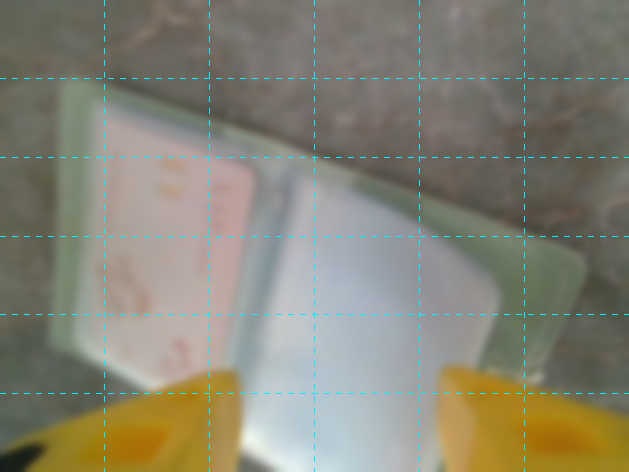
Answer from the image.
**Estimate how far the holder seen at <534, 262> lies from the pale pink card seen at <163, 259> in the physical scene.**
10.8 cm.

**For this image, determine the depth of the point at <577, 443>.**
6.9 cm.

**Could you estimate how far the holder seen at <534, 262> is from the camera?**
11.0 cm.

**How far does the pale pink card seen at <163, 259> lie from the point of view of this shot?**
14.9 cm.

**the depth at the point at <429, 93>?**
11.1 cm.

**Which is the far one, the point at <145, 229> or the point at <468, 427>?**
The point at <145, 229>.

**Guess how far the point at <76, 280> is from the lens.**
18.4 cm.

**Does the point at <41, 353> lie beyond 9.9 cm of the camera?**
Yep.

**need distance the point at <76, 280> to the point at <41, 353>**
4.7 cm.

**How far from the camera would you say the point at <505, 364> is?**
11.9 cm.

